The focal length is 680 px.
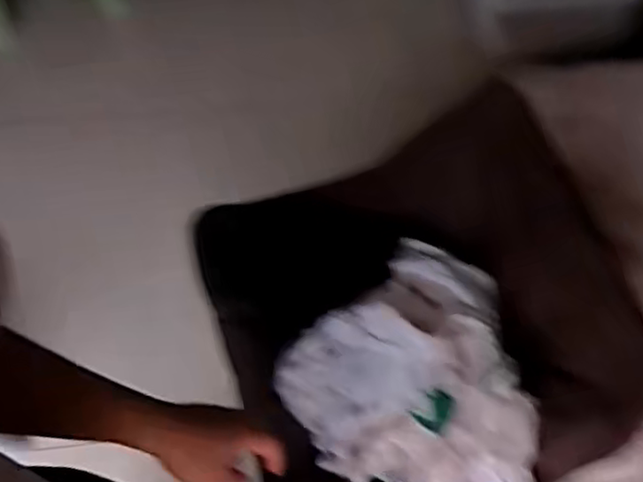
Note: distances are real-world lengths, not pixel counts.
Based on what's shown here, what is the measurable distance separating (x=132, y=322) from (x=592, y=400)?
2.193 ft

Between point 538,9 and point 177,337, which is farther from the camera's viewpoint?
point 538,9

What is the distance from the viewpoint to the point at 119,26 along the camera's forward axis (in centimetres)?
217.0

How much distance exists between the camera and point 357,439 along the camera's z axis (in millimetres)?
910

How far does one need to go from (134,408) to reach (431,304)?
1.657 feet

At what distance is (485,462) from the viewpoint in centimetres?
81.0

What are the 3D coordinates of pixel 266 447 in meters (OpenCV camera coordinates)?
(-0.046, 0.174, 0.576)

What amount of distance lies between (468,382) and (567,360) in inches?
4.91

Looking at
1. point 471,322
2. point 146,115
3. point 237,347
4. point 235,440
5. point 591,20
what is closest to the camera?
point 235,440

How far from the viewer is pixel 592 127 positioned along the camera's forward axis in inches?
40.71

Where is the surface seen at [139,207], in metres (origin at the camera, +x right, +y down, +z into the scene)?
(-0.449, -0.082, 1.718)

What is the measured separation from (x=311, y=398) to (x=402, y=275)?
22.2 centimetres

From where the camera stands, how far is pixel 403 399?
0.877 m

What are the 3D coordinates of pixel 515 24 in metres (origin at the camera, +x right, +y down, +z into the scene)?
(0.455, -0.509, 1.560)

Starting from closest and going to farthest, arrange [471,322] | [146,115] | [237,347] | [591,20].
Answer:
[471,322] < [237,347] < [591,20] < [146,115]

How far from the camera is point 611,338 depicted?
2.504ft

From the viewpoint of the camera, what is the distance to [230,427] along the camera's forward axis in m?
0.567

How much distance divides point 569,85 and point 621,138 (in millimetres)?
130

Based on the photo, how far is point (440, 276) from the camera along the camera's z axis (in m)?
0.920

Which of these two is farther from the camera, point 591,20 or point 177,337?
point 591,20

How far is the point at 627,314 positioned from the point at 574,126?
15.58 inches

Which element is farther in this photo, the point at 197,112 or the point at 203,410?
the point at 197,112

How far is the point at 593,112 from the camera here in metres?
1.047
